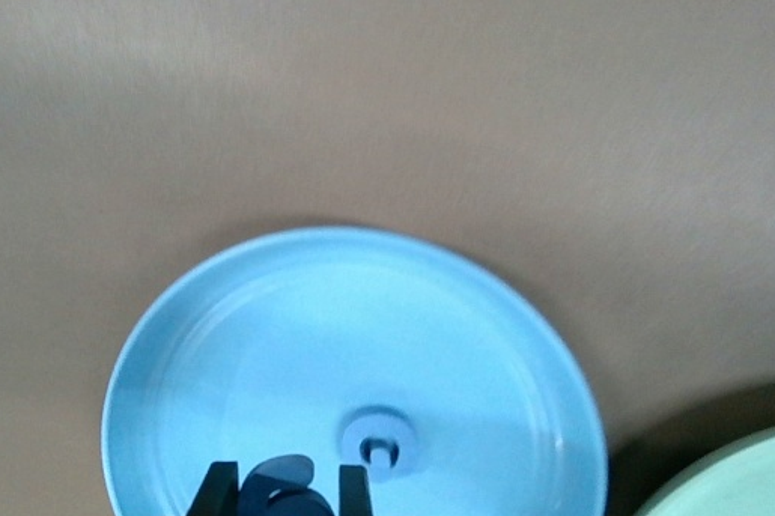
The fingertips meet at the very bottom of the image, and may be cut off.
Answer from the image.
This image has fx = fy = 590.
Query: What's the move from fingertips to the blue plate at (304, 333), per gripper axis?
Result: Right by 0.3 cm, up by 4.3 cm and forward by 5.6 cm.
